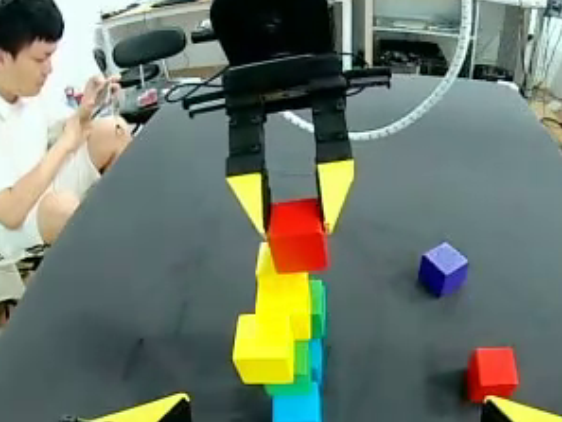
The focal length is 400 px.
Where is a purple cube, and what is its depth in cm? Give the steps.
Location: (443, 267)
Endpoints: (425, 287), (458, 253)
Size in pixels = √((458 - 425)² + (287 - 253)²) = 47 px
Actual size ≈ 4.2 cm
Depth = focal length × actual size / size in pixels = 400 × 4.2 / 47 = 35.7 cm
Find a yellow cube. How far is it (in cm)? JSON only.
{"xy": [263, 347], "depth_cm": 21.3}
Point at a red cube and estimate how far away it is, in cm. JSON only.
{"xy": [494, 366], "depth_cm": 26.3}
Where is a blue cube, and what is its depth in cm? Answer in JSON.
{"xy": [298, 413], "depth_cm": 24.3}
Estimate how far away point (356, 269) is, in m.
0.373
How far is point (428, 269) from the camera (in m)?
0.342
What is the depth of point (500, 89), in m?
0.690
